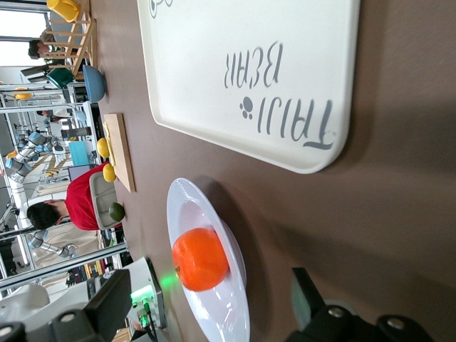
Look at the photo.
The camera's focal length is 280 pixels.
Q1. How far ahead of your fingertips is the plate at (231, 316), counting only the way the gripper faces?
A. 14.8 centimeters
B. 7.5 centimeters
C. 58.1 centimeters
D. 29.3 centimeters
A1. A.

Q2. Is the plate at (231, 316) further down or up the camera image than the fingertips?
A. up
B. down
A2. B.

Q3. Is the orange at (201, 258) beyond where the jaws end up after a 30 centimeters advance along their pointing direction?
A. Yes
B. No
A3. B.

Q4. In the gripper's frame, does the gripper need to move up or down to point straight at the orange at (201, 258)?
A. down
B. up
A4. A.

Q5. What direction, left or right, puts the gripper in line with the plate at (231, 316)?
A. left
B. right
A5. B.

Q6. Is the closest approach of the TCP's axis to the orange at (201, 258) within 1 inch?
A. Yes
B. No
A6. B.

